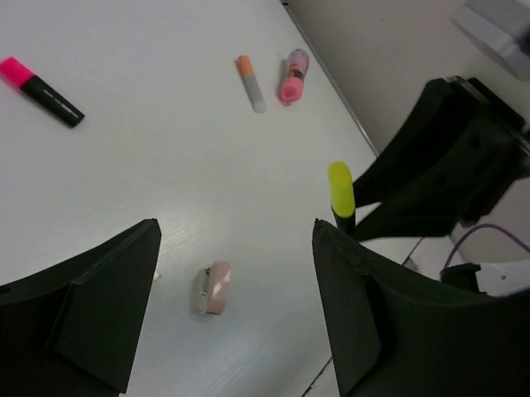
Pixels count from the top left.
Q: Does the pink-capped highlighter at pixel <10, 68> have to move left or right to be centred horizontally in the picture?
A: right
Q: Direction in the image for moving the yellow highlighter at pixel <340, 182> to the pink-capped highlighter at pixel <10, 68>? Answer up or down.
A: up
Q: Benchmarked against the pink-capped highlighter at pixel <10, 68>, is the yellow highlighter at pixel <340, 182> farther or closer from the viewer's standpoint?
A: closer
